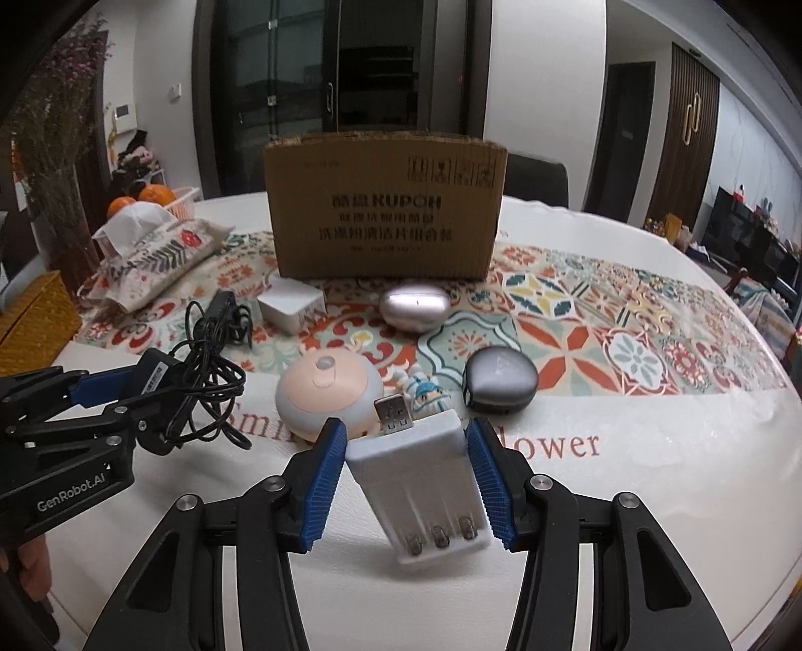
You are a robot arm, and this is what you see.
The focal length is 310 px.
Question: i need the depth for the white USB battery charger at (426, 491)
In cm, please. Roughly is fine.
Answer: 11 cm.

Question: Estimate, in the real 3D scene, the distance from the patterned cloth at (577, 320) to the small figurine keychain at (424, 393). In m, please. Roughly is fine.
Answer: 0.21 m.

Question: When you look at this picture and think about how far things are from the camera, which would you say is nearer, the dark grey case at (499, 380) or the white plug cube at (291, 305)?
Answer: The dark grey case.

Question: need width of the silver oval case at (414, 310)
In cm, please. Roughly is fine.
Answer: 6 cm.

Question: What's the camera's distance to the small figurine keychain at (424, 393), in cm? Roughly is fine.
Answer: 18 cm.

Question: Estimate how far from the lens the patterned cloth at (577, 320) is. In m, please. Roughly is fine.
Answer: 0.29 m.

